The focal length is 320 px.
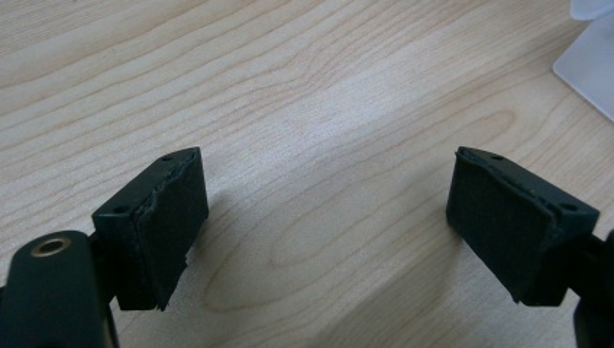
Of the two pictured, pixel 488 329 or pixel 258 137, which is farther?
pixel 258 137

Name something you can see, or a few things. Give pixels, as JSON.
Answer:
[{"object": "clear plastic box", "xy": [590, 61]}]

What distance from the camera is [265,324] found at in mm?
88

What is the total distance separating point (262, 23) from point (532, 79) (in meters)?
0.113

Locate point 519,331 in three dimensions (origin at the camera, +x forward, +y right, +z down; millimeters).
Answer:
(88, 60, 44)

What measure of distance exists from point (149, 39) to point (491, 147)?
5.56 inches

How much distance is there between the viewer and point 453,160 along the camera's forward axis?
4.33 inches

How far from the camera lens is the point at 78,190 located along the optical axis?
0.338ft

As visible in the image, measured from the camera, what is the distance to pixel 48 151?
0.356 ft

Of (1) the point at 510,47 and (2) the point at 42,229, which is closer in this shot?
(2) the point at 42,229

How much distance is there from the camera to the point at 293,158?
109 mm

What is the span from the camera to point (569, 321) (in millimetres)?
88

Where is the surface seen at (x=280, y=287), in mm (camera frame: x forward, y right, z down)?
(92, -8, 33)

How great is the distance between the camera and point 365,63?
0.127 meters

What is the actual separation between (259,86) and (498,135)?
0.091 meters

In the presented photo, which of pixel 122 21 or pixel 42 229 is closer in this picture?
pixel 42 229

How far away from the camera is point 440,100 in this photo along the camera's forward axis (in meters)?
0.120

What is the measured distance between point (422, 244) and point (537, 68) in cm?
9.2
